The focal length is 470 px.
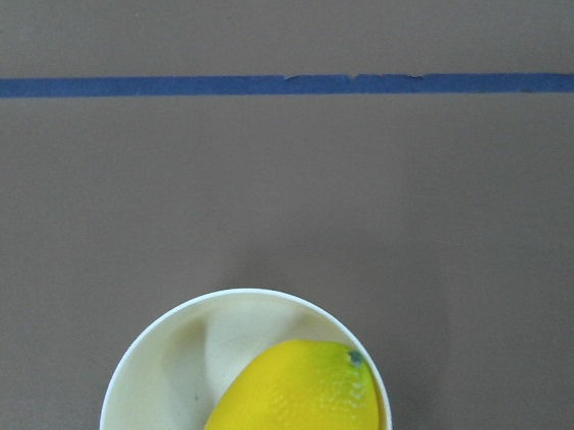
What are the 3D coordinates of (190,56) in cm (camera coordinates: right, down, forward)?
(-4.8, -8.0, 23.9)

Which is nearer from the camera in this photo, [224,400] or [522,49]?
[224,400]

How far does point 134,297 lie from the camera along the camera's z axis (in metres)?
0.239

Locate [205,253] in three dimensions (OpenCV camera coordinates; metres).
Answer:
(-0.041, 0.019, 0.238)

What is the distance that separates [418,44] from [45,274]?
0.221 meters

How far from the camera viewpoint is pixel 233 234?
237 mm

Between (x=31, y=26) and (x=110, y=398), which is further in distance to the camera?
(x=31, y=26)

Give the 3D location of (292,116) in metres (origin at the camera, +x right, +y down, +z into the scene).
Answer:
(0.003, -0.049, 0.237)

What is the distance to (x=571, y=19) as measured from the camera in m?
0.233

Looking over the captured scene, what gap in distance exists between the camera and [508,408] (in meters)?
0.232

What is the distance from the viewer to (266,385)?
0.623ft

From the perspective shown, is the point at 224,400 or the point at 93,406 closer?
the point at 224,400

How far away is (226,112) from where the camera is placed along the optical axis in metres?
0.238

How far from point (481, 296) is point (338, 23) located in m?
0.153

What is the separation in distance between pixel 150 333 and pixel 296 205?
9.2 centimetres

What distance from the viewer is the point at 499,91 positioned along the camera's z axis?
0.234 meters

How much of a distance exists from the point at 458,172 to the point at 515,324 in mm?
80

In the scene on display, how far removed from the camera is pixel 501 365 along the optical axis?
23.2 centimetres

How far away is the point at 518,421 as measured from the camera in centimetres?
23.1

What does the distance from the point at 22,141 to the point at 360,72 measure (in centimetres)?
17.5

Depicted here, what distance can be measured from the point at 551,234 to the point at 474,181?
45mm
